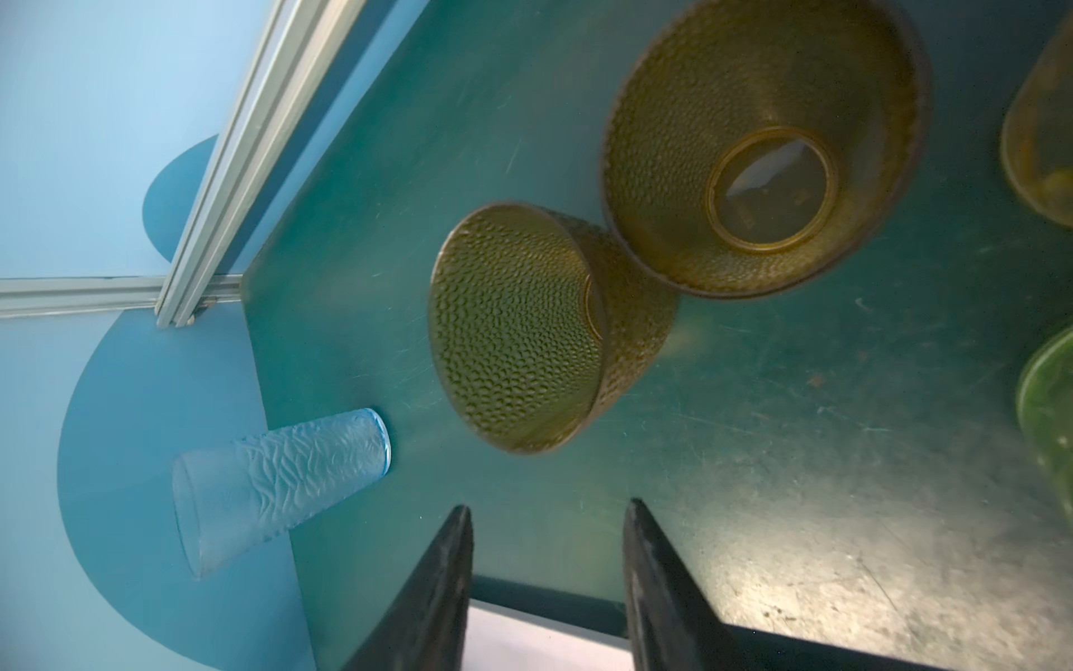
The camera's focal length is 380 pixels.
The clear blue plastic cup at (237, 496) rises fourteen centimetres from the table.
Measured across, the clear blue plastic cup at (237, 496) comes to seven centimetres.
